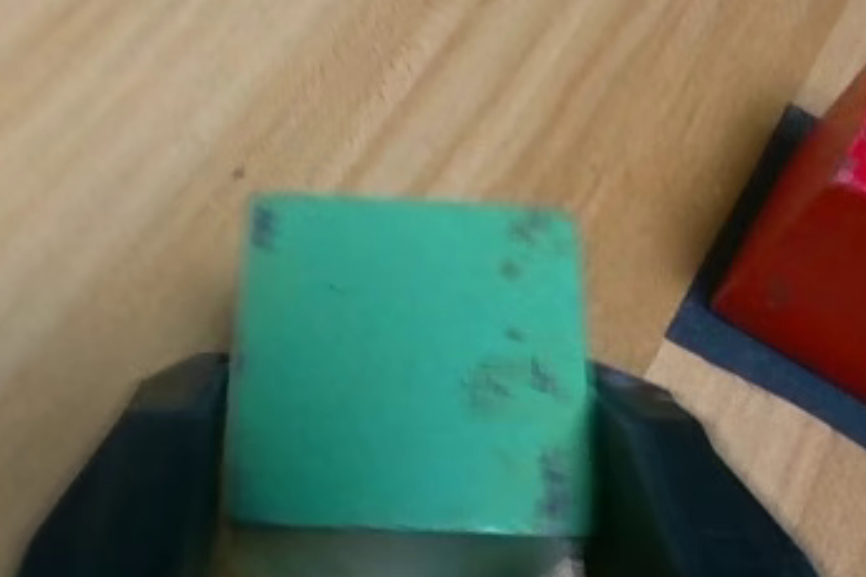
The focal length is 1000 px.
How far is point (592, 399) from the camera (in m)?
0.103
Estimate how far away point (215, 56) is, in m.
0.169
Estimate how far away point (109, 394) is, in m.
0.143
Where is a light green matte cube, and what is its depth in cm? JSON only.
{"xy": [411, 429], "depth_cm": 10.0}
